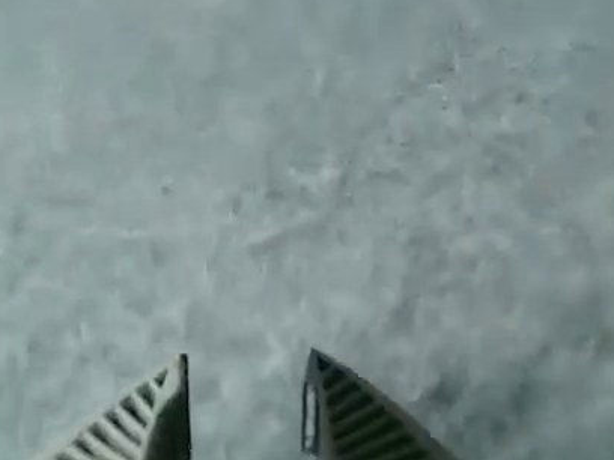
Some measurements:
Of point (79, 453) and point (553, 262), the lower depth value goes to point (79, 453).
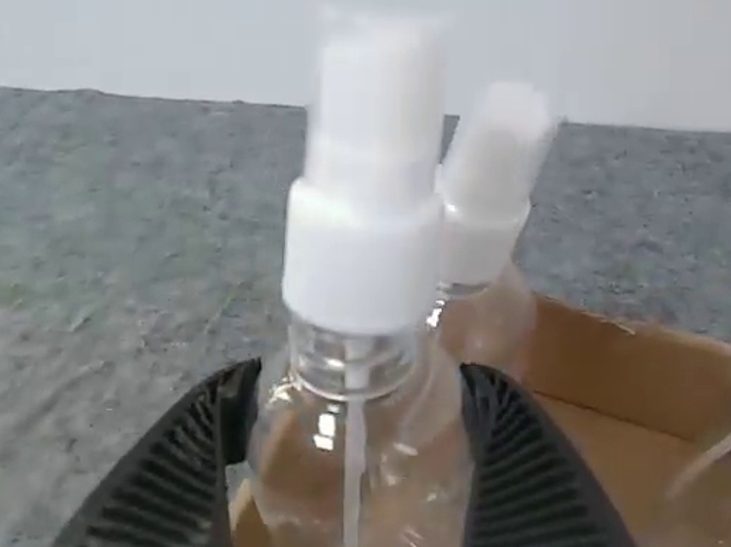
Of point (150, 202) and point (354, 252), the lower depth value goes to point (354, 252).
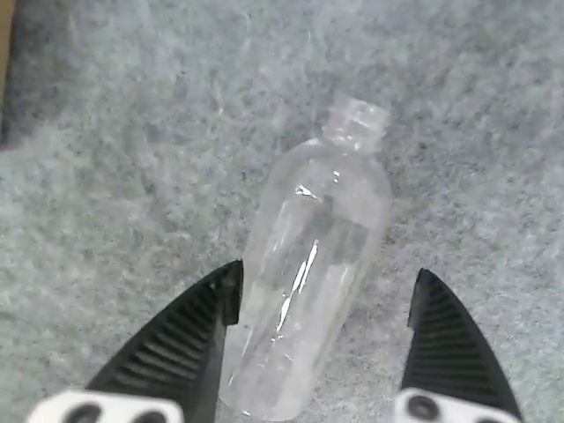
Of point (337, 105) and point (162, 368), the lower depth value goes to point (162, 368).
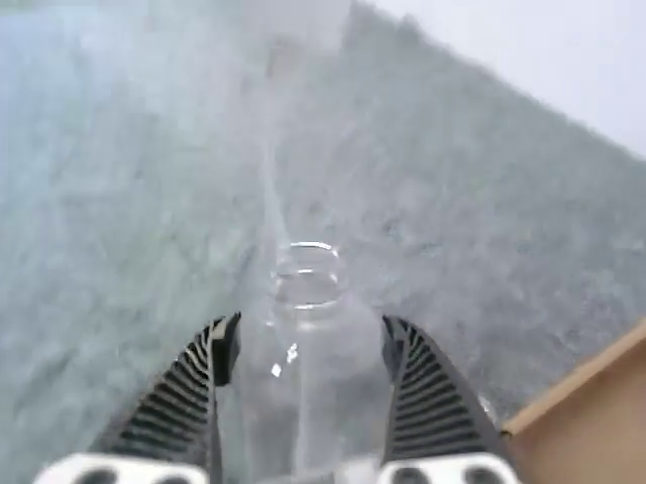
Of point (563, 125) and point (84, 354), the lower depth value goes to point (84, 354).
